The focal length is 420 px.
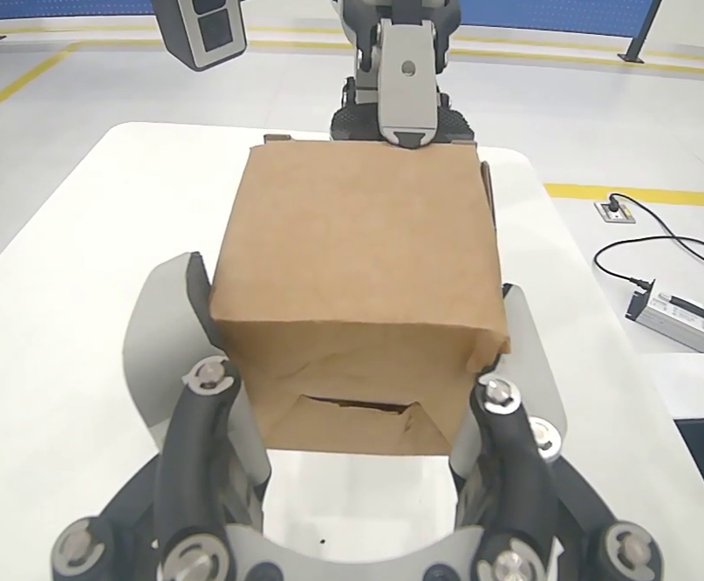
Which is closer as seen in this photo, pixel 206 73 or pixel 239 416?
pixel 239 416

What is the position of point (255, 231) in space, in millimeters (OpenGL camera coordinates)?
(-28, 17, -120)

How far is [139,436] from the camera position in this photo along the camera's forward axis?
0.932 feet

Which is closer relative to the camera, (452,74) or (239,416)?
(239,416)

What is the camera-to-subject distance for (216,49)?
20.9 cm

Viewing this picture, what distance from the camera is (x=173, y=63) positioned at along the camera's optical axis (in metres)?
2.418

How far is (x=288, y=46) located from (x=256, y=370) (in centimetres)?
304.1

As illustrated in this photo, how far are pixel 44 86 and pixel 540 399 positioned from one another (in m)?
2.882

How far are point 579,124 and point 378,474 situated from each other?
2.311 m

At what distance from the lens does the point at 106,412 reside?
0.295 m

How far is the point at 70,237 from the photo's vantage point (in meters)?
0.420

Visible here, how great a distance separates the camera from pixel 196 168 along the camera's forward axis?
1.699ft

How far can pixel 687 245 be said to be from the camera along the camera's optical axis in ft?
4.684

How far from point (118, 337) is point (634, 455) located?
16.17 inches

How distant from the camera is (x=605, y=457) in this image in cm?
29.4

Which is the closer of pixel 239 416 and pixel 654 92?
pixel 239 416

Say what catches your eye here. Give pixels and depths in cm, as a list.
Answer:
- carton (354, 259): 11.2 cm
- grey power brick (682, 319): 109.7 cm

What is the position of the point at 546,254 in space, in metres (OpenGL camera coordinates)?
(0.213, 0.040, -0.451)
